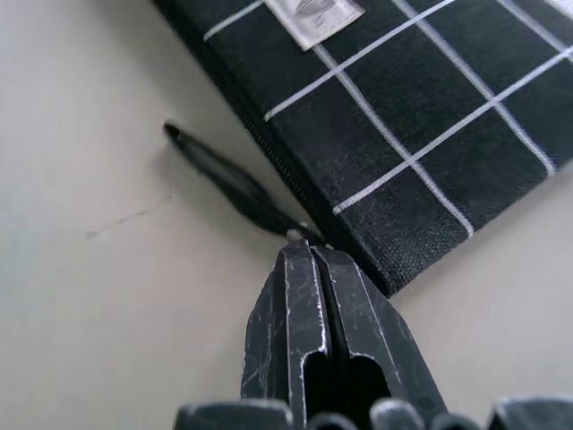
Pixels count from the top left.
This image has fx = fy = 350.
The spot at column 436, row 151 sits 10.9 cm from the camera.
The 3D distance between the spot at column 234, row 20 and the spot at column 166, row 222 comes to 7.7 cm.
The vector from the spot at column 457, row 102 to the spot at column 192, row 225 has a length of 9.6 cm.
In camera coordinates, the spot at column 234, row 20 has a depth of 12.7 cm.
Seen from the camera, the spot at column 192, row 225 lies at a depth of 12.1 cm.
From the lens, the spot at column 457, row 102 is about 11.3 cm away.
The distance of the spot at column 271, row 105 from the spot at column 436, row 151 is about 5.4 cm.
